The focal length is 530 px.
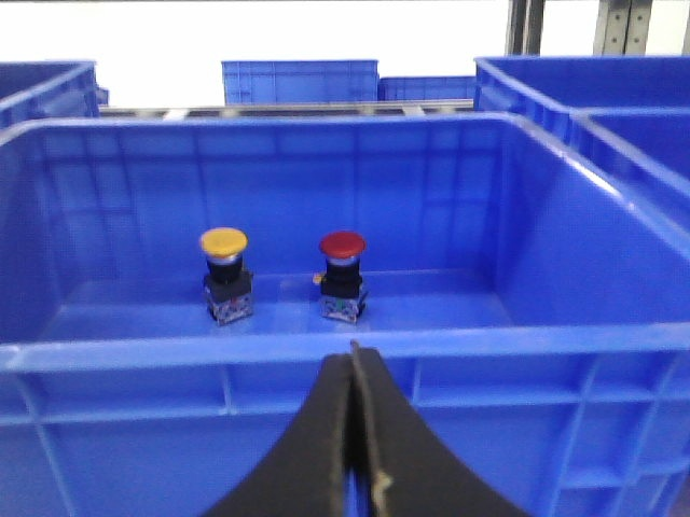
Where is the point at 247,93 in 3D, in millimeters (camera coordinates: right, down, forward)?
(-243, -369, 1266)

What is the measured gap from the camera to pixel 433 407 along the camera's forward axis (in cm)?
19.2

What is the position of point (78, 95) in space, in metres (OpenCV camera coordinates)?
(-0.325, -0.183, 0.640)

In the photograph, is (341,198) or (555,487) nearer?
(555,487)

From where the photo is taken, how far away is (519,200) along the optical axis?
16.95 inches

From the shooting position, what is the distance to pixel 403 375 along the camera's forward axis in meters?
0.184

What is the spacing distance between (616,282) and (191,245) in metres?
0.353

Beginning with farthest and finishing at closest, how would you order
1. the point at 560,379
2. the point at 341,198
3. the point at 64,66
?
the point at 64,66 > the point at 341,198 > the point at 560,379

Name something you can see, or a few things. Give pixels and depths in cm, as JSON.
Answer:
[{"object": "yellow button", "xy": [224, 243], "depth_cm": 42.3}, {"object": "red button", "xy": [343, 246], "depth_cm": 42.5}]

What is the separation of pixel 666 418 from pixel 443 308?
10.58 inches

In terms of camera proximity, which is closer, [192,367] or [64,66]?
[192,367]

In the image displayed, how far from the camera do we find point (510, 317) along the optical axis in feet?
1.482

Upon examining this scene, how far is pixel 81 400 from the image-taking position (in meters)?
0.182

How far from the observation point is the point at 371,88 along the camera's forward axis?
1.275 m

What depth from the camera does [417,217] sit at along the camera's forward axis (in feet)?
1.607

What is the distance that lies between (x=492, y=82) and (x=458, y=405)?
55.3 centimetres

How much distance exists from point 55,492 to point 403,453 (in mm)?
184

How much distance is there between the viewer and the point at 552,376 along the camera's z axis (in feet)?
0.619
